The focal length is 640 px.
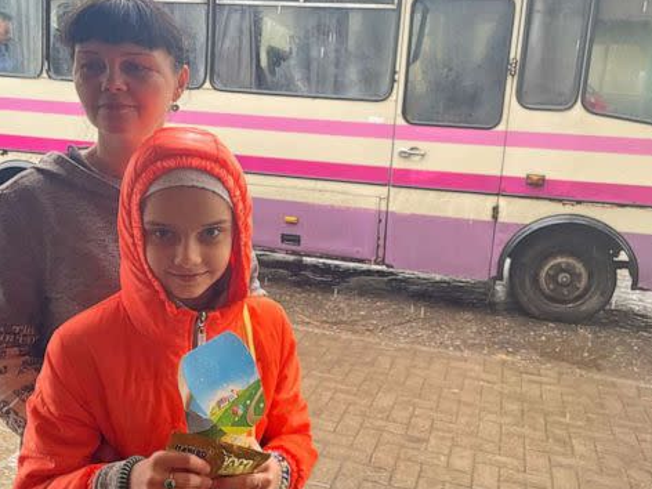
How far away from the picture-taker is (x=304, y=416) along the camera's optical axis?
1.53 meters

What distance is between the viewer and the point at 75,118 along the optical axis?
6.63 metres

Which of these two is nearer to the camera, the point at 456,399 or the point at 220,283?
the point at 220,283

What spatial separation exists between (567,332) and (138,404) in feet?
17.4

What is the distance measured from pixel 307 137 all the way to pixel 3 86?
3385mm

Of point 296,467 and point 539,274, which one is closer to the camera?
point 296,467

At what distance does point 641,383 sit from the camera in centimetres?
477

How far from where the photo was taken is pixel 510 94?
571 centimetres

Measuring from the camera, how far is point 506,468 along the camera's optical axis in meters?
3.50

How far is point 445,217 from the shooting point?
6.00 metres

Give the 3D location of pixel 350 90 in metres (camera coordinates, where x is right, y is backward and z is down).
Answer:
(0.23, -6.09, -1.48)

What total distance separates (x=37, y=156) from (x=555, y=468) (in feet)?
19.2

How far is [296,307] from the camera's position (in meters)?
6.23

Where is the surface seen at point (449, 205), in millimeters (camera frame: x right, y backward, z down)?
(1162, -5975, -371)

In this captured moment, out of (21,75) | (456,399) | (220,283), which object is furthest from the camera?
(21,75)

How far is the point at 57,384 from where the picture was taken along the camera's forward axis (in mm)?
1236

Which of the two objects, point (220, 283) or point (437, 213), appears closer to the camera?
point (220, 283)

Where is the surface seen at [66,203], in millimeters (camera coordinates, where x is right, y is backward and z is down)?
(-563, -1388, -89)

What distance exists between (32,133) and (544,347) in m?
5.56

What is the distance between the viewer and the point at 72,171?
141 centimetres

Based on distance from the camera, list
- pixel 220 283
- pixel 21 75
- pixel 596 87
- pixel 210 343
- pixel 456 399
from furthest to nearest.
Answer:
pixel 21 75, pixel 596 87, pixel 456 399, pixel 220 283, pixel 210 343

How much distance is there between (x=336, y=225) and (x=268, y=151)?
1005mm

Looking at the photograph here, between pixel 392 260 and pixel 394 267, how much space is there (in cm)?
7
